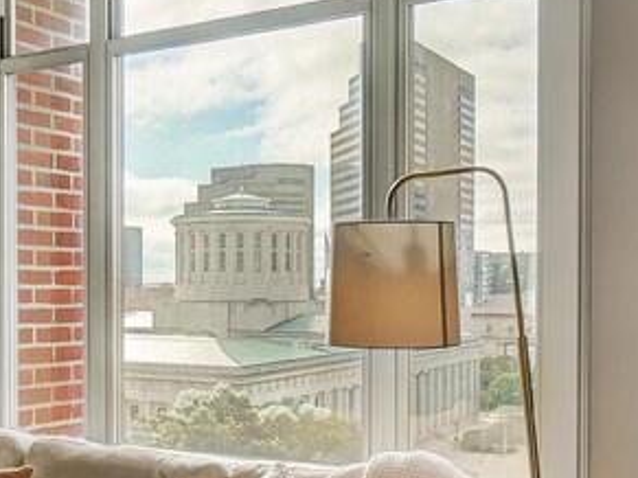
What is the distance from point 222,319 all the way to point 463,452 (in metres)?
0.82

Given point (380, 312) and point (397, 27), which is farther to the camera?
point (397, 27)

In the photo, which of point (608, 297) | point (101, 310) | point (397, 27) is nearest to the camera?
point (608, 297)

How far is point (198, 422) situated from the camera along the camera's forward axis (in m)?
2.85

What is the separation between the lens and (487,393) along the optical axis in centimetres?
241

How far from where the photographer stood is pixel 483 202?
242 centimetres

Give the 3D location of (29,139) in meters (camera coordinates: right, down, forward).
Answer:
(-1.01, -0.35, 3.29)

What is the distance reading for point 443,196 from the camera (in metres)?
2.48

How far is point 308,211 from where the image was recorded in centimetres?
268

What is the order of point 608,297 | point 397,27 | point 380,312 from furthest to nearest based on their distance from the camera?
point 397,27, point 608,297, point 380,312

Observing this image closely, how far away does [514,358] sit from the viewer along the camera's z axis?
93.7 inches

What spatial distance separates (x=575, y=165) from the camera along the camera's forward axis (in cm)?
210

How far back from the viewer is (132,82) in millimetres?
3056

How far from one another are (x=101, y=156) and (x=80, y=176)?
164 mm

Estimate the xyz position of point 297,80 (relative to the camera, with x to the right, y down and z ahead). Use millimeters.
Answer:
(-65, -444, 2733)

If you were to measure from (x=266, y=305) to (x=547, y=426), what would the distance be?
915 millimetres

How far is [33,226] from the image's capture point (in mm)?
3247

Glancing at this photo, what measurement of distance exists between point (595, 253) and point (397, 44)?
80 centimetres

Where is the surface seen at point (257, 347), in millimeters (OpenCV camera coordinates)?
(-178, 313, 2755)

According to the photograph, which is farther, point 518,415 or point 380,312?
point 518,415

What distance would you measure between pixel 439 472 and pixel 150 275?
1.28 metres

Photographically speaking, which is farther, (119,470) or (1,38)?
(1,38)

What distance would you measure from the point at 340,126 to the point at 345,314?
952 mm
